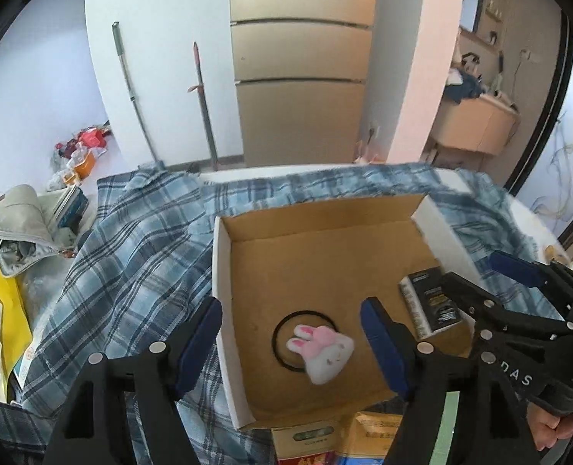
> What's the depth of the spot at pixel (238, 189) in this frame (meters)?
About 0.294 m.
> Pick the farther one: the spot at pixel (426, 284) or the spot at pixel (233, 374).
The spot at pixel (426, 284).
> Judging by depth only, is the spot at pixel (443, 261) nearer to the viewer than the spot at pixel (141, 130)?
Yes.
